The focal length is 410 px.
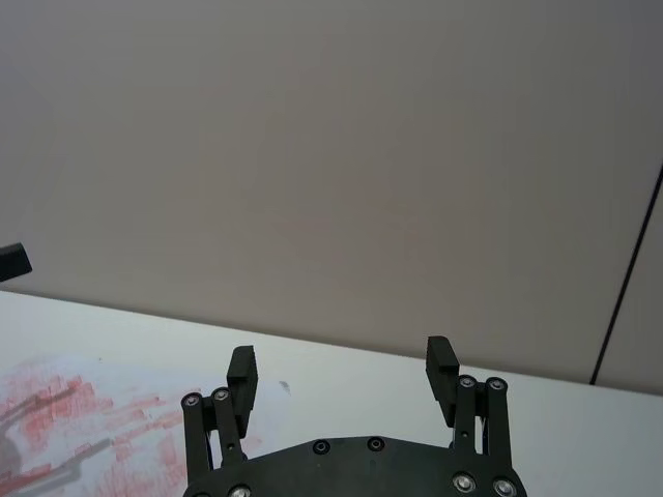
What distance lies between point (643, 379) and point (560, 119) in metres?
0.258

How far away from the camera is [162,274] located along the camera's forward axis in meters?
0.492

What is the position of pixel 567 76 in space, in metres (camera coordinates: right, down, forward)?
(0.172, -0.127, 0.297)

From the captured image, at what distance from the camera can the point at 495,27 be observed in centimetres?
29.8

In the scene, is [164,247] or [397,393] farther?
[164,247]

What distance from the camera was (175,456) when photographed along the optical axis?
1.099ft

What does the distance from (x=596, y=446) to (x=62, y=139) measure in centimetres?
61.2

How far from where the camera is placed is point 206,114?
39.2cm

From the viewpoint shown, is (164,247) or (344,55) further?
(164,247)

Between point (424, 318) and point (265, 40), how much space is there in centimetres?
29.9

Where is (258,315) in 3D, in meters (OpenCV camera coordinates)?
(-0.087, 0.078, 0.477)

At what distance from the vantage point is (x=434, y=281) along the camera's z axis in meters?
0.396

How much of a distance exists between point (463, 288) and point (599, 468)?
6.99 inches

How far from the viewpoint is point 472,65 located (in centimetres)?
31.2

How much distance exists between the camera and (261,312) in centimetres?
47.3

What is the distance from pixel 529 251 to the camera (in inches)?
14.05

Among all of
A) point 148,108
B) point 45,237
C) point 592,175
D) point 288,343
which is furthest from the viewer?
point 45,237

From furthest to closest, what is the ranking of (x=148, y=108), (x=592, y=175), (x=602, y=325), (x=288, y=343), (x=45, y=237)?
1. (x=45, y=237)
2. (x=288, y=343)
3. (x=148, y=108)
4. (x=602, y=325)
5. (x=592, y=175)

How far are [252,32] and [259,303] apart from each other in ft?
0.912

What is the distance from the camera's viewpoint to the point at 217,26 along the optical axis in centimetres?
35.5

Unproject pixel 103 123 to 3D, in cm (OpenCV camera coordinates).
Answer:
(-24.5, -13.3, 43.2)

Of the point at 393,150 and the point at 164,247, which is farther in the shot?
the point at 164,247

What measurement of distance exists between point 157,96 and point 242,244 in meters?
0.169
